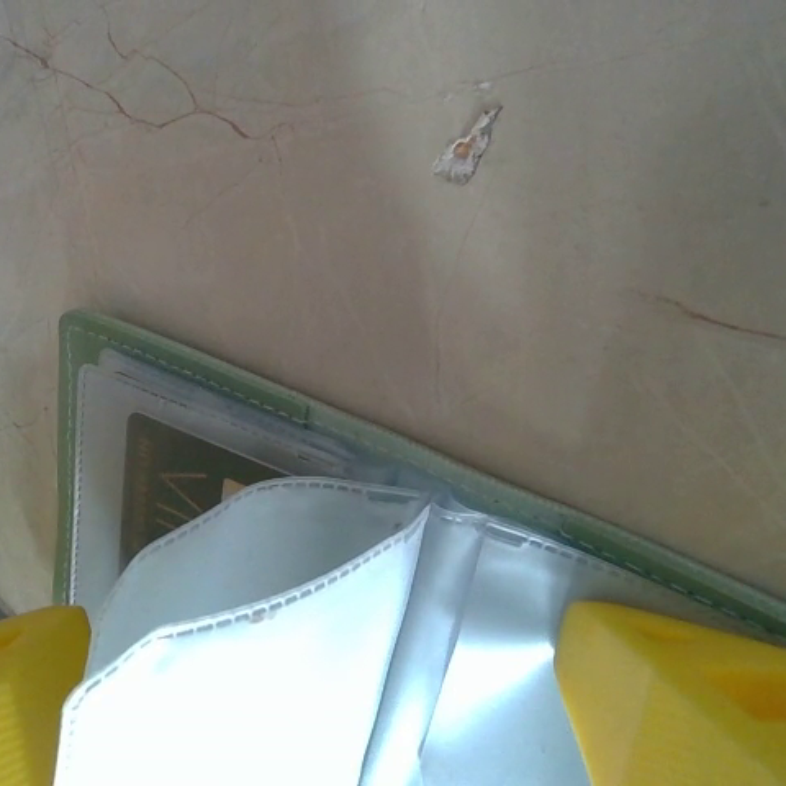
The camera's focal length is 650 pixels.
Input: Is the dark card on the gripper's right or left side?
Output: left
Input: In the wrist cam view, is the dark card up or down from where the gripper points, and by how much, in inches? Positive means up.
Output: 0.2
Input: How far from the camera would you say the dark card is, in inches?
Output: 4.7
